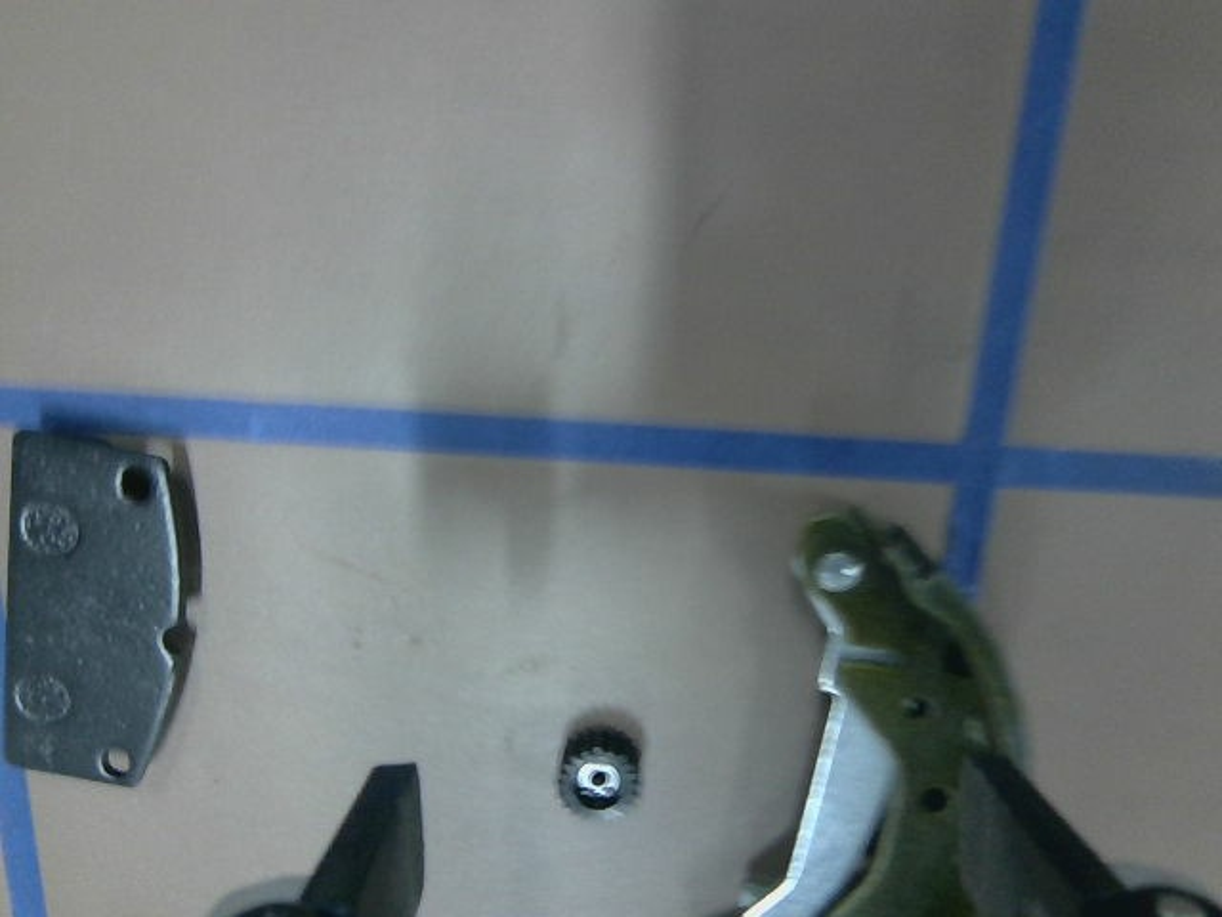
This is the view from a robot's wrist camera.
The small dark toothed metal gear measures 0.9 in across.
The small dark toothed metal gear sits 9.9 in from the camera.
